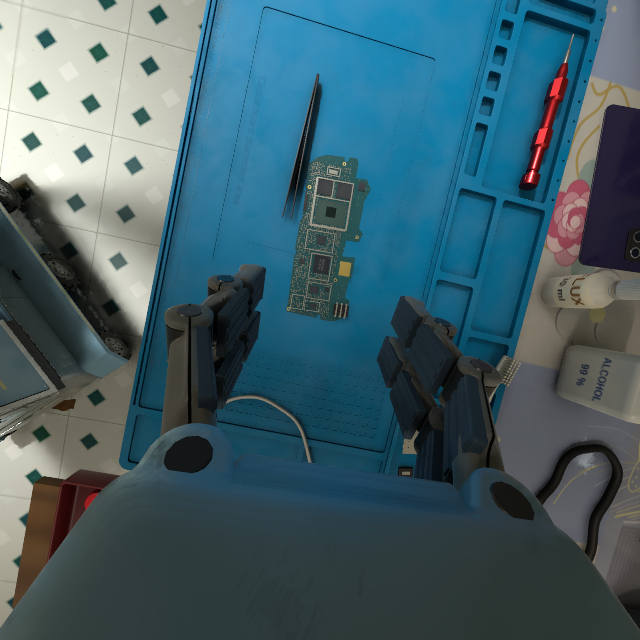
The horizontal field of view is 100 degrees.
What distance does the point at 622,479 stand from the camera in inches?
11.57

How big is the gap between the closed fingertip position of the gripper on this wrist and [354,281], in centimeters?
12.2

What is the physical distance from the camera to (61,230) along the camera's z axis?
2.917 feet

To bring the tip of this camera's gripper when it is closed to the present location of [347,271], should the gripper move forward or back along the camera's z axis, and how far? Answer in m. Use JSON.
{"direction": "forward", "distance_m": 0.107}

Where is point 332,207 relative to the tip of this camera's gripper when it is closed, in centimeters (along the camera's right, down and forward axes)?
(0.8, -11.1, 10.1)

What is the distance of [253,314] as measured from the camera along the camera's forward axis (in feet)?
0.505

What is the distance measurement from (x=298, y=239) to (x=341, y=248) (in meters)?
0.041

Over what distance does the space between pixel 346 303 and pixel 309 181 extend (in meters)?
0.119

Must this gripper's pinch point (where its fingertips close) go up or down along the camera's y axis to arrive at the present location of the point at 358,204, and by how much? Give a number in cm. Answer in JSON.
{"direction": "up", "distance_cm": 11.5}

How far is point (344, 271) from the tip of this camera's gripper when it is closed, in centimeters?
12.0

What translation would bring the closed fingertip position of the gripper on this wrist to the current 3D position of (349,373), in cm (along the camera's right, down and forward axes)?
(2.6, 4.7, 11.6)

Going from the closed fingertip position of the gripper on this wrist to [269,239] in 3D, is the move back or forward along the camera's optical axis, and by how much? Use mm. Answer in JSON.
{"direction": "forward", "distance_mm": 101}

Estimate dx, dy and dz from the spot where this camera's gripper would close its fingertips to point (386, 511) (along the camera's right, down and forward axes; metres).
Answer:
(0.008, 0.026, -0.105)

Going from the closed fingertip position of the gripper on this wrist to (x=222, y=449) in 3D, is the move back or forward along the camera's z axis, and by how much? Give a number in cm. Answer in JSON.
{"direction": "back", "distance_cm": 9.9}

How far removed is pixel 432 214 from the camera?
25.8 centimetres

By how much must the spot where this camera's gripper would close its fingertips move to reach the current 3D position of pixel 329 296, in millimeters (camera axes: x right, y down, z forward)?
(6, -28, 106)

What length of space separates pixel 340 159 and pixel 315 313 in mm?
145

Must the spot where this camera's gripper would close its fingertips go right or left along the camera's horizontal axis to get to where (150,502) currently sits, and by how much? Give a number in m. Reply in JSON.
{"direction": "left", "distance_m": 0.028}

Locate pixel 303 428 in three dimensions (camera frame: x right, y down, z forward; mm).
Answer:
(-16, 108, 265)

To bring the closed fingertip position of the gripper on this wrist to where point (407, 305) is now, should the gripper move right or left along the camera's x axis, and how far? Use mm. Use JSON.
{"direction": "right", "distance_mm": 44}
